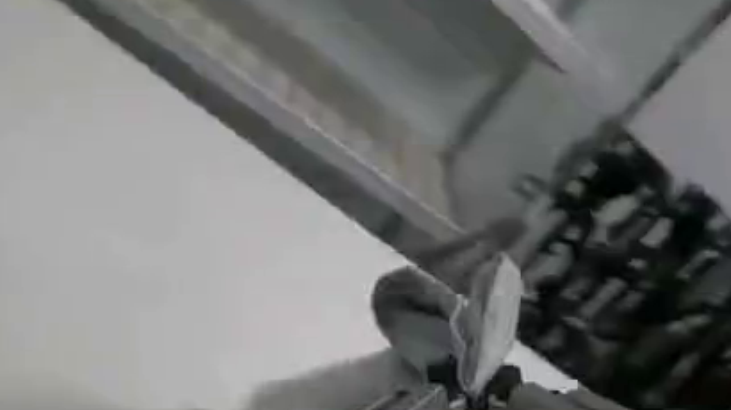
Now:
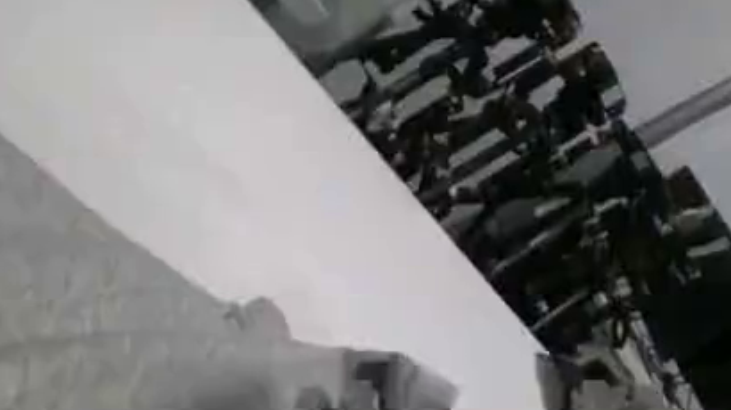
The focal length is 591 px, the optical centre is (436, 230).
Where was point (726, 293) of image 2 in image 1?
out of view
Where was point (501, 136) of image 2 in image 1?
[621, 282]
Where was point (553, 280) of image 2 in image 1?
[708, 402]
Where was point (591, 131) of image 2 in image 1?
[707, 249]
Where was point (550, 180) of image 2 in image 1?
[677, 304]
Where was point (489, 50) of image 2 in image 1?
[596, 214]
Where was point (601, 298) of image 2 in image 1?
out of view
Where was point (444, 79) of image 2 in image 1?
[563, 247]
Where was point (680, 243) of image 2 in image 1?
out of view
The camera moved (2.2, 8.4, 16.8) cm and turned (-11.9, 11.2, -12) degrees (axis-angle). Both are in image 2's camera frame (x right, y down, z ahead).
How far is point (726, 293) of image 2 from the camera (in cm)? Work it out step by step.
In image 1: out of view, so can't triangulate
Estimated depth ≈ 167.8 cm
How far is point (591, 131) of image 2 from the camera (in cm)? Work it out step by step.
In image 1: (707, 249)
Lens distortion: small
Corrected for the turn = (707, 249) rotated by (11.9, -11.2, 12) degrees = (582, 170)
Parallax in y = 170 - 131 = 39 px
Pixels from centre = 170 - 230 = -60 px
Depth = (focal length · move down - pixels from centre · move ahead) / parallax = (591 · 8.4 - (-60) · 16.8) / 39 = (4964.4 - (-1008)) / 39 = 5972.4 / 39 = 153.1 cm
